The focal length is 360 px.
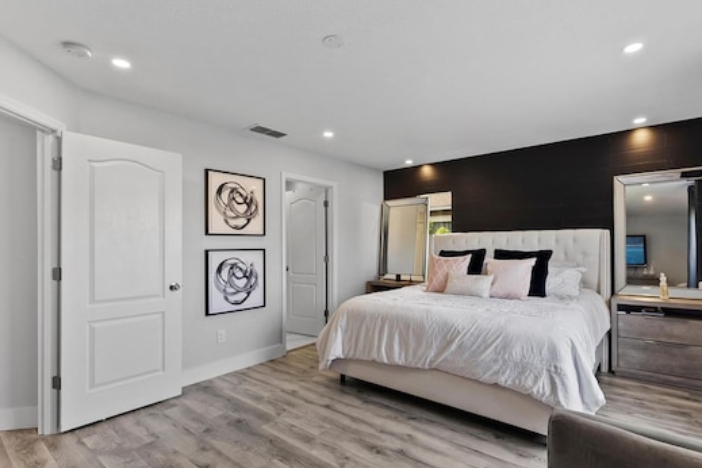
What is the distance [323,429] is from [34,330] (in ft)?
7.29

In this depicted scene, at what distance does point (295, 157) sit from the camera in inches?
177

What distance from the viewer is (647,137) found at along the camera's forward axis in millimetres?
3438

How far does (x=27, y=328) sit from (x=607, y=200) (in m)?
5.29

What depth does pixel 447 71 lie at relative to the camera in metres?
2.46

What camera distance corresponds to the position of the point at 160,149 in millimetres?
3381

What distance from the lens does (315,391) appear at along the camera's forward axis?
3133mm

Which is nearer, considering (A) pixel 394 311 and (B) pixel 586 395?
(B) pixel 586 395

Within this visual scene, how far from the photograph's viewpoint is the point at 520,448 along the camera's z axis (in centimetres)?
211

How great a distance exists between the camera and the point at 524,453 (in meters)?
2.05

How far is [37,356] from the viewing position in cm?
277

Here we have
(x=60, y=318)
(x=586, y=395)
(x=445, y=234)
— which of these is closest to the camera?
(x=586, y=395)

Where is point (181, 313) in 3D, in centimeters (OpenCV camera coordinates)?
(-151, 73, 337)

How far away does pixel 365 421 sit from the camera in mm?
2551

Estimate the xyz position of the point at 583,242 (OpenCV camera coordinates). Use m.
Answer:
(2.54, 0.10, 3.66)

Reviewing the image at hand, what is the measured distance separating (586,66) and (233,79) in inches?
97.2

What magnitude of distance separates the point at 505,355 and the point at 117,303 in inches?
113

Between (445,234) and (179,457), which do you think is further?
(445,234)

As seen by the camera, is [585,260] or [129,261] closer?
[129,261]

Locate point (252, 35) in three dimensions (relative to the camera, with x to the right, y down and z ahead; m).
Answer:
(-0.56, -1.14, 2.15)

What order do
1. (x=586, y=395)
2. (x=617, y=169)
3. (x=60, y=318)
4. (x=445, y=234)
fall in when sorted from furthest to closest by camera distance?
(x=445, y=234) > (x=617, y=169) > (x=60, y=318) > (x=586, y=395)

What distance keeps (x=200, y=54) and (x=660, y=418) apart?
4.04 metres

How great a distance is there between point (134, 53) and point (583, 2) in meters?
2.59
